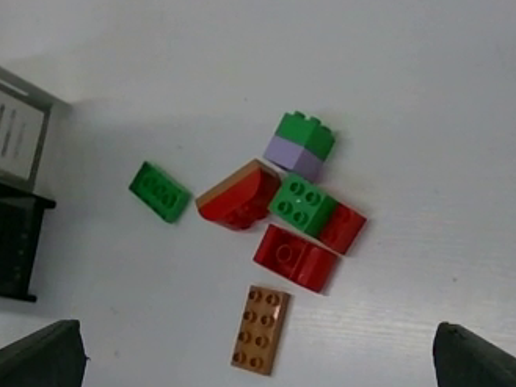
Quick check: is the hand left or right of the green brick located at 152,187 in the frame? Right
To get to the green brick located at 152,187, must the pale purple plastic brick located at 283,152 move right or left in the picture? Left
